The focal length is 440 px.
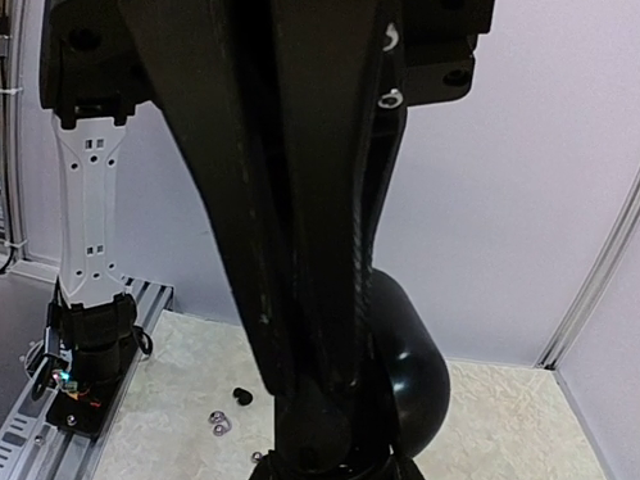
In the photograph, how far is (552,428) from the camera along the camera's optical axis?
0.589 m

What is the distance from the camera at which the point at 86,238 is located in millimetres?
369

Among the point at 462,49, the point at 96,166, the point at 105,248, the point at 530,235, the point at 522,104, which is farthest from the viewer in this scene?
the point at 530,235

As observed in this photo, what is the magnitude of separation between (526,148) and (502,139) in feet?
0.143

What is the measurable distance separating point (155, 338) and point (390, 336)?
0.576 meters

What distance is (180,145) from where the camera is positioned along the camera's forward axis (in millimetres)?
64

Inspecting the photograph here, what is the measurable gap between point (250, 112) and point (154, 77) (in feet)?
0.055

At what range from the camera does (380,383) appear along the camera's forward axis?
7.8 centimetres

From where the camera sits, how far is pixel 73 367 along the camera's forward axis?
0.435 m

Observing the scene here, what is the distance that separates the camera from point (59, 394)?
0.437 m

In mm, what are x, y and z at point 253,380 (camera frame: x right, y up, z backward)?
(-91, -190, -568)

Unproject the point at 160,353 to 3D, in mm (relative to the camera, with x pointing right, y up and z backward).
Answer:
(-221, -156, -565)

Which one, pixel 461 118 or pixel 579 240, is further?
pixel 579 240

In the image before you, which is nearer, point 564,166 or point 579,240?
point 564,166

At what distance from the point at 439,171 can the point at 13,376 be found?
2.126 ft

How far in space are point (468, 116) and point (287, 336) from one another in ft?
1.895

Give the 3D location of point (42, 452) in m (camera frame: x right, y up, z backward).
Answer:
(-0.307, -0.231, -0.375)

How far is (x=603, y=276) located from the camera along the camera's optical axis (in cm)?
67.1

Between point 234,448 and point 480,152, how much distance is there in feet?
1.687

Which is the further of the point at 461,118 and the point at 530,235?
the point at 530,235

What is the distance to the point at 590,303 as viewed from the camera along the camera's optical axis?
0.696m

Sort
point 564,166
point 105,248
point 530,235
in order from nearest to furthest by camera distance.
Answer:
1. point 105,248
2. point 564,166
3. point 530,235

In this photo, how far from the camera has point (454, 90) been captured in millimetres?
113
